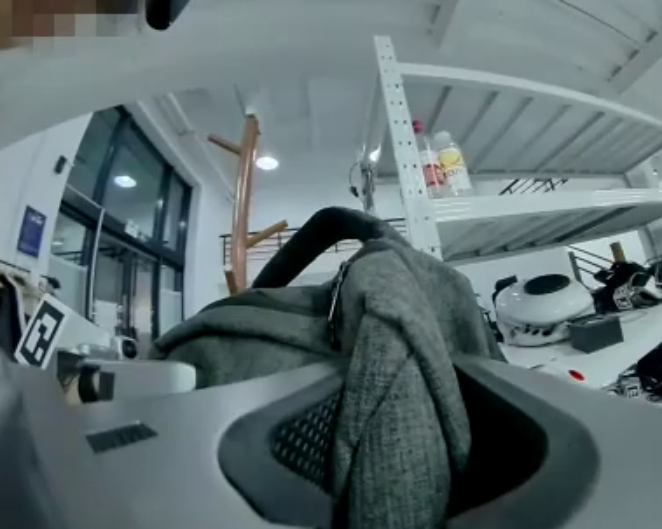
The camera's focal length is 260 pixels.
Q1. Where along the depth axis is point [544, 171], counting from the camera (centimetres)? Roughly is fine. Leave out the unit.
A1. 102

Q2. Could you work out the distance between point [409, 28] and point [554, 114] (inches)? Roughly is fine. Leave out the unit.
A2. 44

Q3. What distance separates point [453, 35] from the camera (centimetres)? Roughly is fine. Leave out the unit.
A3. 105

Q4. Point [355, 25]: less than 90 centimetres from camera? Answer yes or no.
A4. No.

